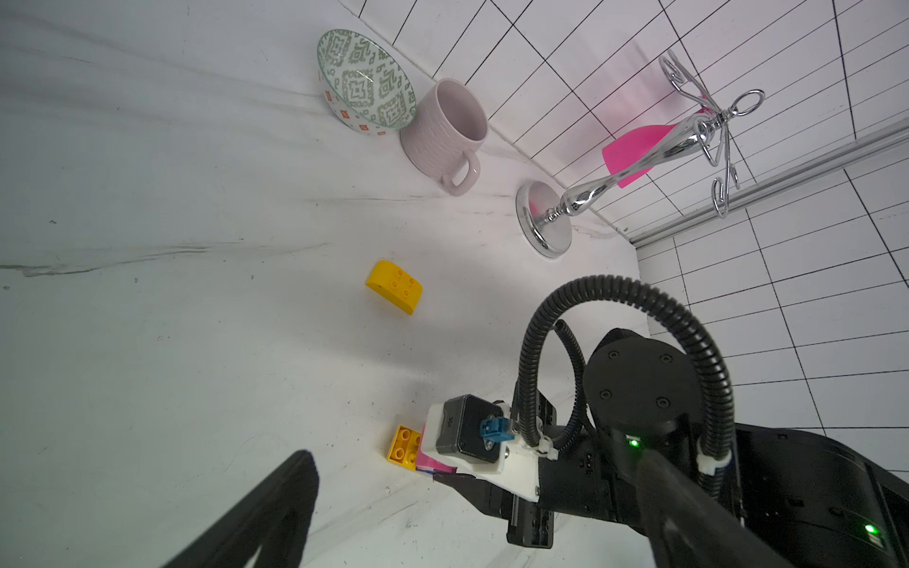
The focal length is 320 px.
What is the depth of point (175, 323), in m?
0.244
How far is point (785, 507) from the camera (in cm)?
16.5
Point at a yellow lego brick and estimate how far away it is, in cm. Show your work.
Pixel: (389, 280)
Edges: (373, 270), (418, 300)
Span in pixels = √((418 − 373)² + (300 − 270)²) = 54 px
Real span ≈ 6.1 cm
Depth = focal length × real span ÷ span in pixels = 320 × 6.1 ÷ 54 = 36.1 cm
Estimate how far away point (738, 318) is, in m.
0.718
